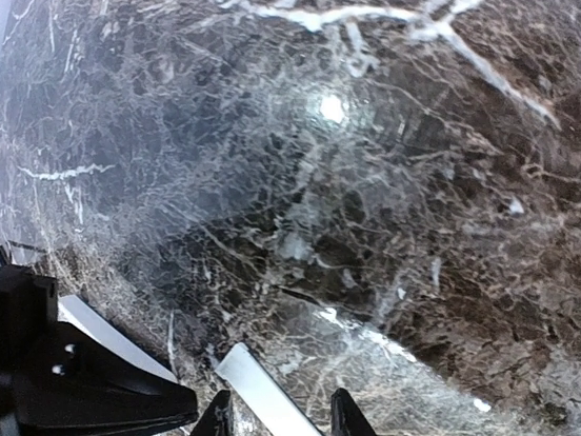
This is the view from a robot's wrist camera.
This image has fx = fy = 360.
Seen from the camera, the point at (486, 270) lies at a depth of 9.5 cm.
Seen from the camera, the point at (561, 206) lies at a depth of 8.1 cm.
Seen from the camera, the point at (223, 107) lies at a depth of 14.7 cm.
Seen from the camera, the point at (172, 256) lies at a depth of 17.7 cm.
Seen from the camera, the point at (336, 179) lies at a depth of 12.1 cm.
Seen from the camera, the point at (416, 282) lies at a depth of 10.8 cm.
